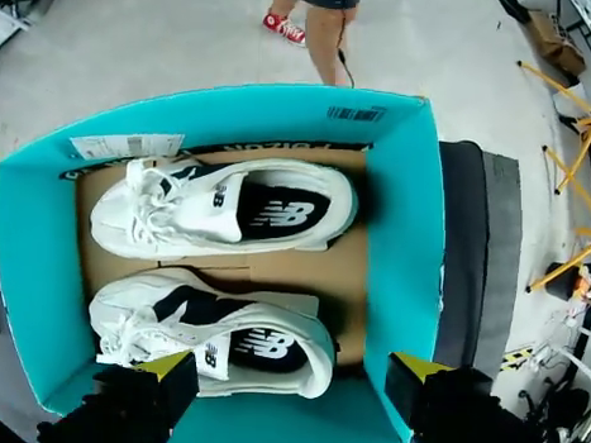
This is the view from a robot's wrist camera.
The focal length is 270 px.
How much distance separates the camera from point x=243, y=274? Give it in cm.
29.8 cm.
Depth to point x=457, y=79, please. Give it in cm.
111.0 cm.
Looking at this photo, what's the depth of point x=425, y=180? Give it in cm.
16.9 cm.
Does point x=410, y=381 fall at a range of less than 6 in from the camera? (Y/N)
Y.
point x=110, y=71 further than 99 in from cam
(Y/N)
N.
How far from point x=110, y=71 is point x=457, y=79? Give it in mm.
1861 mm.
